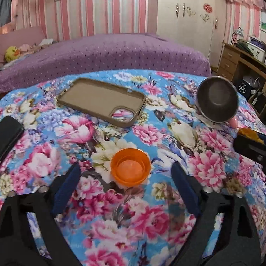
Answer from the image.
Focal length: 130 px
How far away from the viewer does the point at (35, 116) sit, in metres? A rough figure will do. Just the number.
0.17
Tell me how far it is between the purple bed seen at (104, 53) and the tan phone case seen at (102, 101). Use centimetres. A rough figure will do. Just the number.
64
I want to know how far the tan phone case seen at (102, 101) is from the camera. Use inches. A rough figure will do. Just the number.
8
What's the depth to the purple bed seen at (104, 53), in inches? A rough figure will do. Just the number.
26
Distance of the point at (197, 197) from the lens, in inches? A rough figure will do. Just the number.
3
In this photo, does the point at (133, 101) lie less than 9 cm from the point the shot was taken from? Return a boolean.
false
